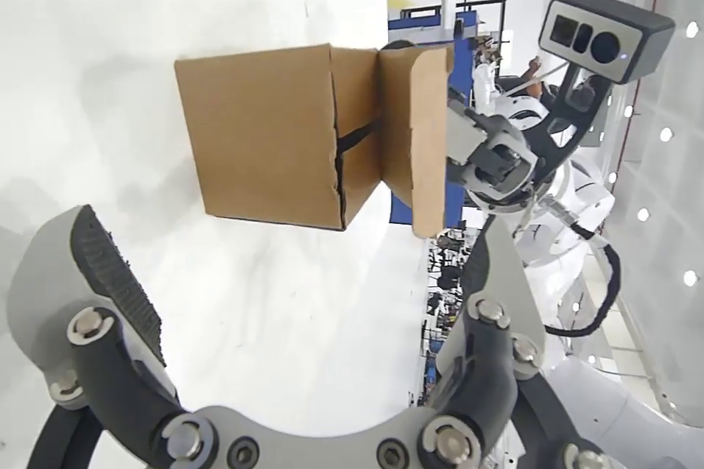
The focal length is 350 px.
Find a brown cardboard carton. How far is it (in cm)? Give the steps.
Location: (294, 137)
Opposite edges: (305, 225), (313, 46)
Span in pixels = sqrt((313 - 305)^2 + (225 - 46)^2) = 179 px
Actual span: about 8.0 cm
Distance from the camera = focal length * actual span / span in pixels = 350 * 8.0 / 179 = 15.6 cm
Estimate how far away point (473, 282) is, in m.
0.099
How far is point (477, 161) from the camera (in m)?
0.206
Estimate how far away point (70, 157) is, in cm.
12.4
